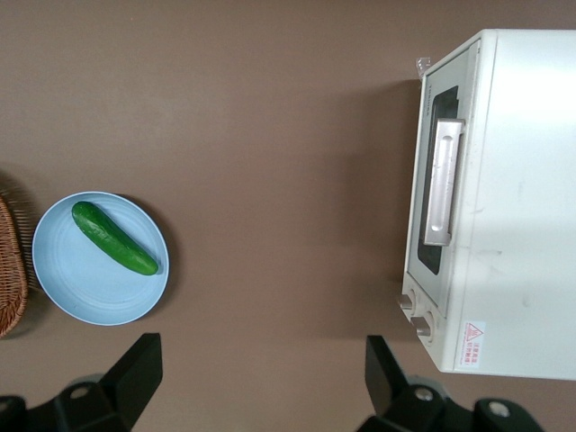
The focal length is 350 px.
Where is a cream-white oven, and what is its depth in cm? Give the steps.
Location: (489, 296)
Edge pixels: (487, 30), (487, 373)
Size in pixels = 373 - 30 = 343 px
Actual size ≈ 35.3 cm
Distance from the camera = focal length × actual size / size in pixels = 350 × 35.3 / 343 = 36.0 cm
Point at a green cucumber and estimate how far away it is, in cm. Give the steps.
Location: (91, 220)
Edge pixels: (74, 204), (149, 274)
Size in pixels = √((149 - 74)² + (274 - 204)²) = 103 px
Actual size ≈ 16.0 cm
Distance from the camera = focal length × actual size / size in pixels = 350 × 16.0 / 103 = 54.4 cm
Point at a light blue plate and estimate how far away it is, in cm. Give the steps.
Location: (91, 287)
Edge pixels: (32, 258), (167, 258)
Size in pixels = 167 - 32 = 135 px
Actual size ≈ 22.7 cm
Distance from the camera = focal length × actual size / size in pixels = 350 × 22.7 / 135 = 58.9 cm
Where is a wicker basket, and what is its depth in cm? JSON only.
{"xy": [13, 270], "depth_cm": 58.4}
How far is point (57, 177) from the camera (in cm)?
56.8
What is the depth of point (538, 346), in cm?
36.8
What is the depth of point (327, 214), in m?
0.564
